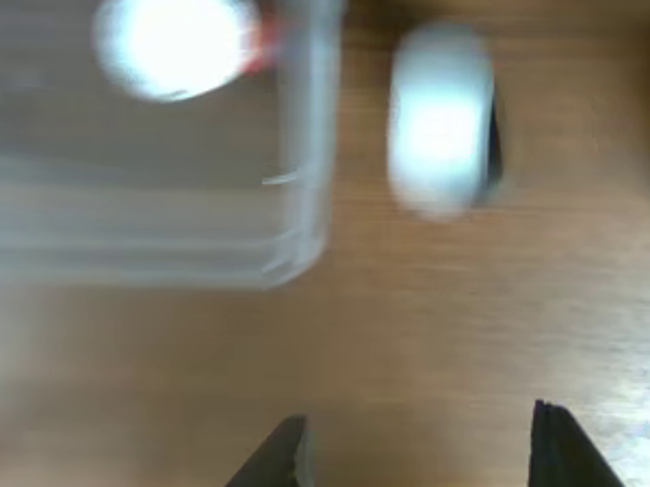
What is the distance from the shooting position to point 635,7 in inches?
11.67

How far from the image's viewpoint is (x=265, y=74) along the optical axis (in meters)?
0.334

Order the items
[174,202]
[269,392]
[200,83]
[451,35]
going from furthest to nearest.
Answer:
1. [269,392]
2. [174,202]
3. [451,35]
4. [200,83]

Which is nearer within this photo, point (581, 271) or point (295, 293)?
point (581, 271)

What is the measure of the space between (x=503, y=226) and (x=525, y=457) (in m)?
0.129

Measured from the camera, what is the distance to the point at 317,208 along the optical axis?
349 mm

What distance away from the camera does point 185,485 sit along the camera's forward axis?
41.2 centimetres

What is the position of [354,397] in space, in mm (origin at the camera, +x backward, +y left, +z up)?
(-378, -17, -81)

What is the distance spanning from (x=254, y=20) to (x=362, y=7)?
5.1 centimetres

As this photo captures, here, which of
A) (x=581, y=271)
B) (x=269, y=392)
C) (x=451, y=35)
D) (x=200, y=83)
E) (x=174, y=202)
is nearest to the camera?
(x=200, y=83)

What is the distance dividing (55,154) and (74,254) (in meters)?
0.052

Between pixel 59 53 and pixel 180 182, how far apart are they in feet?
0.277

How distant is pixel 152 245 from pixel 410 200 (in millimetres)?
134

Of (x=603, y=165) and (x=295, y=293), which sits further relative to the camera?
(x=295, y=293)

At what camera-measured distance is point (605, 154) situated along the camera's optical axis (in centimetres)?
31.8

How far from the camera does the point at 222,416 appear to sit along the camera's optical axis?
39.4cm

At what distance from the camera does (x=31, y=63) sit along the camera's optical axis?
1.152ft

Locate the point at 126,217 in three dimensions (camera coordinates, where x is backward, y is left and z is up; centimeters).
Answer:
(-36.8, 9.9, 1.4)

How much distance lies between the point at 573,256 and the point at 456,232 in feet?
0.192

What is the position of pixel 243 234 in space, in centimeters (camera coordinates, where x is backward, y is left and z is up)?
(-36.0, 4.0, 0.5)

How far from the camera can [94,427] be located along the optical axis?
0.410m

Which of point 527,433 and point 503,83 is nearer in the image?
point 503,83

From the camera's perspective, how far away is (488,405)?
367mm
